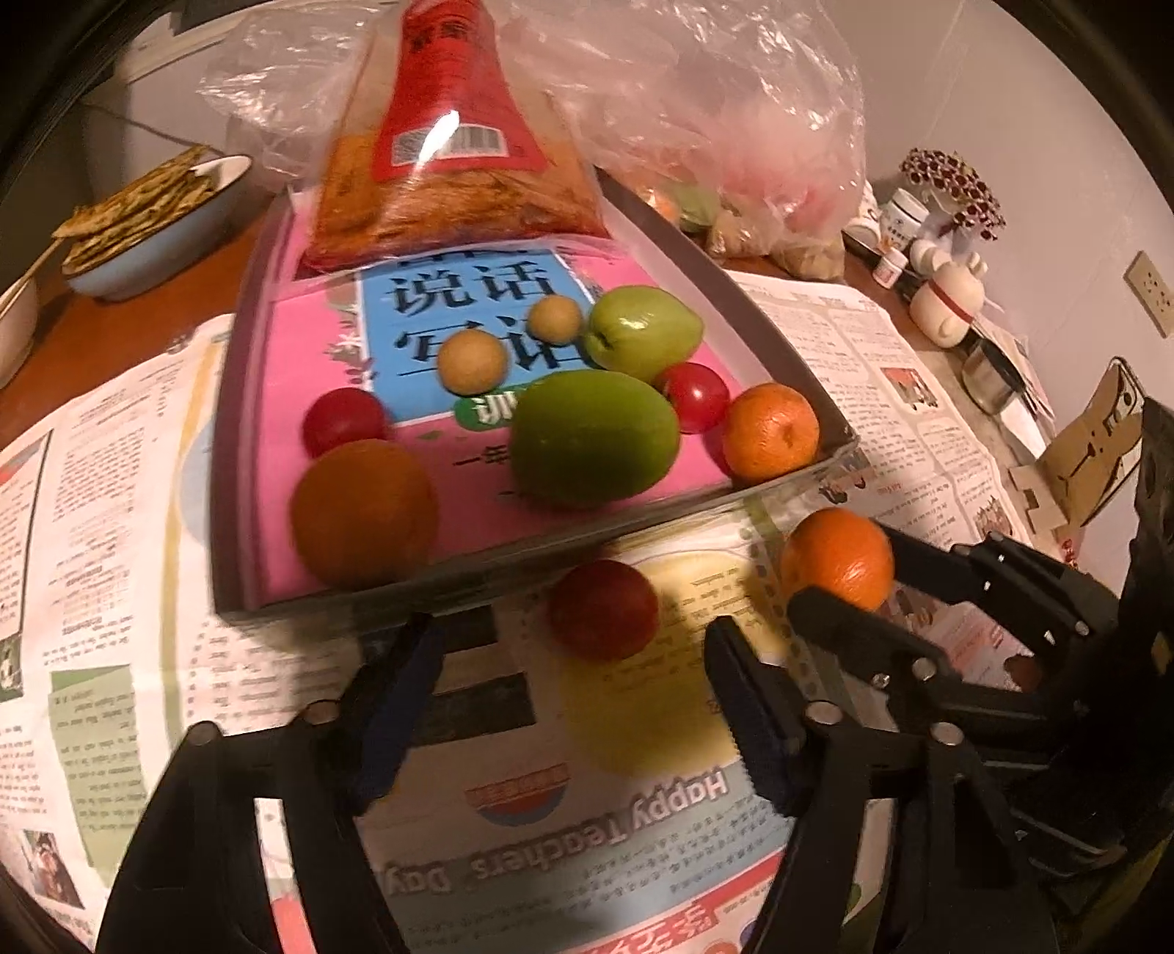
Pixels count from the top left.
Pushing the red tomato at (601, 610) to the red-labelled snack bag at (450, 147) moves it, in depth from the camera, farther
Along the image's vertical axis, the red-labelled snack bag at (450, 147) is displaced from the red tomato at (601, 610) in this direction: up.
